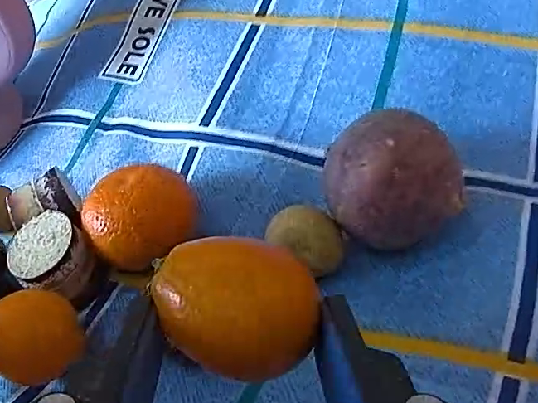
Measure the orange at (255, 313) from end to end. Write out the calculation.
Real size ~ 3.8 cm
Edges: (154, 275), (315, 336)
Size in the image = sqrt((315 - 154)**2 + (336 - 275)**2) = 172 px
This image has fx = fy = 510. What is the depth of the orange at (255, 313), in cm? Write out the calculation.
Depth = focal length * real size / size in the image = 510 * 3.8 / 172 = 11.3 cm
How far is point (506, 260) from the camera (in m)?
0.15
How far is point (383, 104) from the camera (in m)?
0.22
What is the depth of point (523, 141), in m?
0.19
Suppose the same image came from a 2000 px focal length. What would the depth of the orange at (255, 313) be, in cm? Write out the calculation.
Depth = focal length * real size / size in the image = 2000 * 3.8 / 172 = 44.2 cm
